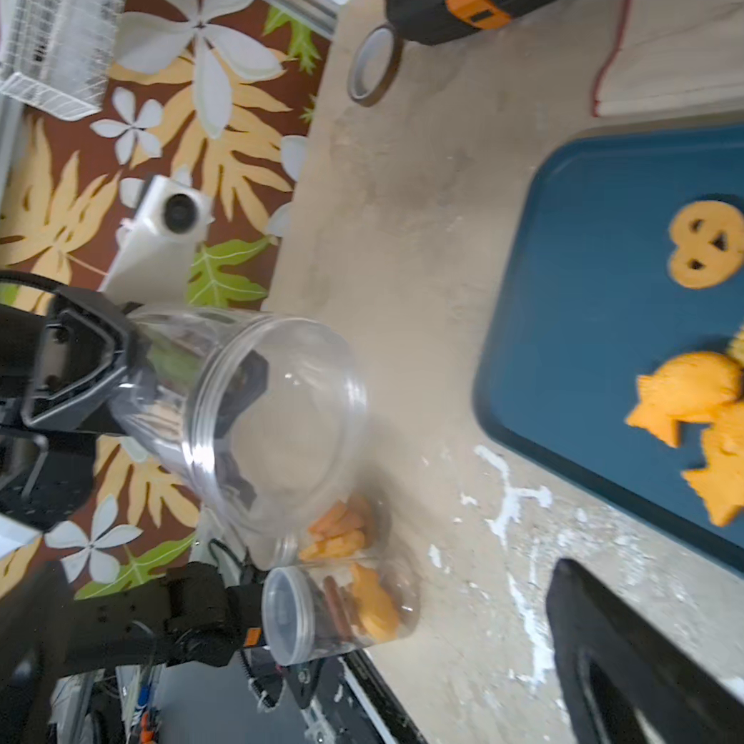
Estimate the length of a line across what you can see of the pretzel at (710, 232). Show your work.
Real span ≈ 4.8 cm
Edges: (710, 287), (711, 200)
Span in pixels = sqrt((711 - 710)^2 + (287 - 200)^2) = 87 px
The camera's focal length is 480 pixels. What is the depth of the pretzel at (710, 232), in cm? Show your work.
Distance from the camera = focal length * real span / span in pixels = 480 * 4.8 / 87 = 26.5 cm
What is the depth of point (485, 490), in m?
0.39
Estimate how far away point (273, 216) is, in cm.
83.0
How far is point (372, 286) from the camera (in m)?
0.56
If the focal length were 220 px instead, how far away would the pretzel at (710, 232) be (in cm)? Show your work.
Distance from the camera = focal length * real span / span in pixels = 220 * 4.8 / 87 = 12.1 cm
